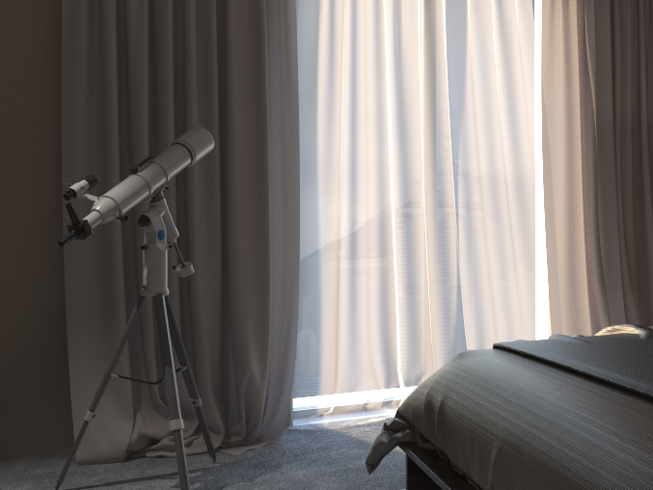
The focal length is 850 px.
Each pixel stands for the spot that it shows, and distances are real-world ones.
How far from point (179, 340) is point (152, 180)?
2.13 ft

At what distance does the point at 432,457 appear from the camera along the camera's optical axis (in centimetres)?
271

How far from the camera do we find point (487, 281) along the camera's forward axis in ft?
15.1

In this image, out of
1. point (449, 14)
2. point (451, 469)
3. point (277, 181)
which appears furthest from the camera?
point (449, 14)

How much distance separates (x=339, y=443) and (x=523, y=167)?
1.84 meters

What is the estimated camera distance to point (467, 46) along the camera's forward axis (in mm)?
4511

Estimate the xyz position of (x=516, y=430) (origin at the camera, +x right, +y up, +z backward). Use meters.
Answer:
(0.47, -0.46, -2.09)

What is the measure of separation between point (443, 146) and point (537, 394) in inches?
97.2

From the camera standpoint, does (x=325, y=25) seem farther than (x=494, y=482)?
Yes

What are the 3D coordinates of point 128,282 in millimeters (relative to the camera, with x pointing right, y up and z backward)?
(-871, -163, -3993)

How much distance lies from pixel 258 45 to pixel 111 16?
0.65 m

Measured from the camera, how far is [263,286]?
4.02 meters

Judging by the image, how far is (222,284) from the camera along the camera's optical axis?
4.10m

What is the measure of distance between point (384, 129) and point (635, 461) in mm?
2922

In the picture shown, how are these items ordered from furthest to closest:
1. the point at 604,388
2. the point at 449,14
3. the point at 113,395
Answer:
1. the point at 449,14
2. the point at 113,395
3. the point at 604,388

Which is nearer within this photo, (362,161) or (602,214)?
(362,161)

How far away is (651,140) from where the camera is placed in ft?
16.2

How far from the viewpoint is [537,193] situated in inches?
186

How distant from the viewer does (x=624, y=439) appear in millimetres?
1724

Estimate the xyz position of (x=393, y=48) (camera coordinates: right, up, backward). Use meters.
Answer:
(0.35, 1.04, -4.45)

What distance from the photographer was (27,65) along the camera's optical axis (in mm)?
3906

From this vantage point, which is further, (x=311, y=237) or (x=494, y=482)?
(x=311, y=237)

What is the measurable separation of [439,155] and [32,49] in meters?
1.99
